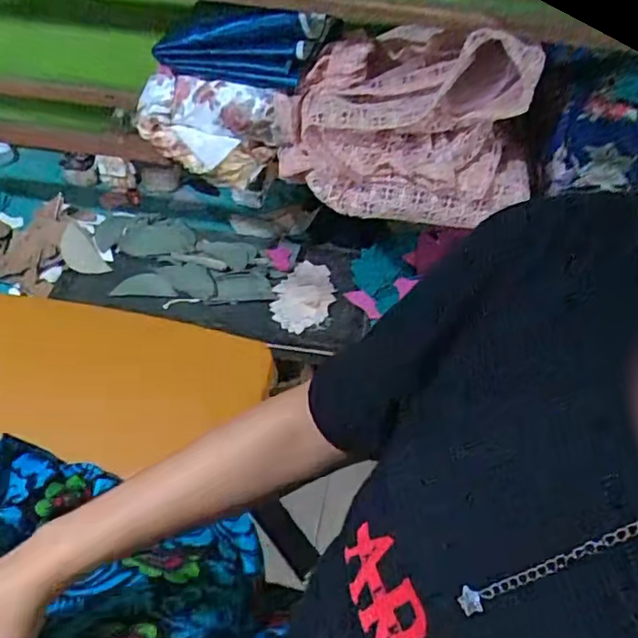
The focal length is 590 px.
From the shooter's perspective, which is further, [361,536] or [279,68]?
[279,68]

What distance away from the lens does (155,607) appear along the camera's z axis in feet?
1.622

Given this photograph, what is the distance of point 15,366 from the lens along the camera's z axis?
0.906 meters

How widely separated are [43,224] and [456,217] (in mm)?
724

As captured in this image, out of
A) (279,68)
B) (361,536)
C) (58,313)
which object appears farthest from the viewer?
(58,313)

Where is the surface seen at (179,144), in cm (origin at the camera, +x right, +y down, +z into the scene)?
(-18.7, -23.4, 79.8)

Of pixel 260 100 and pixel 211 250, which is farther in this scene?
pixel 211 250

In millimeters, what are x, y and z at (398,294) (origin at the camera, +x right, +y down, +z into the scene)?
(131, -40, 986)

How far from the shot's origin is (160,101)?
0.775m

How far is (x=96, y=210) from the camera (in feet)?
3.654

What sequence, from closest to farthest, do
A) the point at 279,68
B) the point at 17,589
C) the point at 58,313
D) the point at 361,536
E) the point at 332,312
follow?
the point at 361,536
the point at 17,589
the point at 279,68
the point at 58,313
the point at 332,312

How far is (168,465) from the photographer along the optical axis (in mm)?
428

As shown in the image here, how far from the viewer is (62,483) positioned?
2.100 ft

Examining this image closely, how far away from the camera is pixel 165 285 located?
1.003 meters

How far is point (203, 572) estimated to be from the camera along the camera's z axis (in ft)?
1.884

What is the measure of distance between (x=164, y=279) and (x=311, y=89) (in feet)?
1.401

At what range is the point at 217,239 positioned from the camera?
3.452 feet

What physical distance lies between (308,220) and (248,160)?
0.316 m

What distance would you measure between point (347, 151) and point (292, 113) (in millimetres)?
92

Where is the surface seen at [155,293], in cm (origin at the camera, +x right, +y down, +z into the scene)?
(-27.4, -4.2, 99.7)

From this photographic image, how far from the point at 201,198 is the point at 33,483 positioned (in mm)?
686

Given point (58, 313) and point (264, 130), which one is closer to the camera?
point (264, 130)

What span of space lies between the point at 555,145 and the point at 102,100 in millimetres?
717
